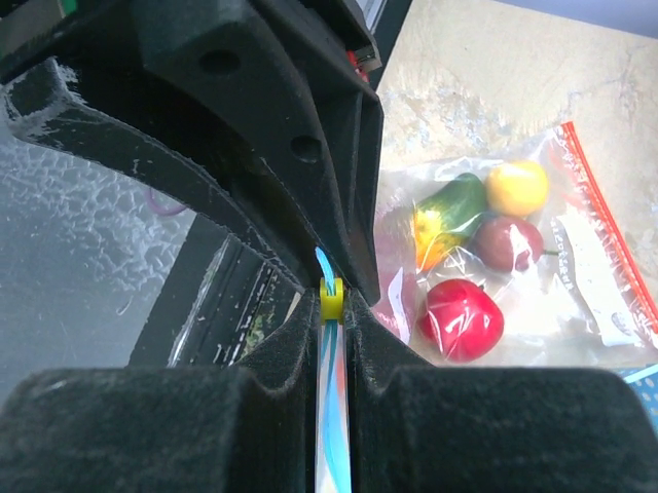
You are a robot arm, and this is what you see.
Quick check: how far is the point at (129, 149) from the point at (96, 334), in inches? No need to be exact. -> About 17 inches
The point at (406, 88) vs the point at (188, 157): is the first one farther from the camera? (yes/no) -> Yes
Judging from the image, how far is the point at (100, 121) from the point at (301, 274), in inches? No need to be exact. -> About 3 inches
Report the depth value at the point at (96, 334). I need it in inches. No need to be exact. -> About 18 inches
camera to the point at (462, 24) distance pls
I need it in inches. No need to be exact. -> About 21 inches
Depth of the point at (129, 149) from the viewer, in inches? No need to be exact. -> About 4 inches
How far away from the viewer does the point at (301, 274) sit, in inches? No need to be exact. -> About 6 inches
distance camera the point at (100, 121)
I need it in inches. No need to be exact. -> About 3 inches
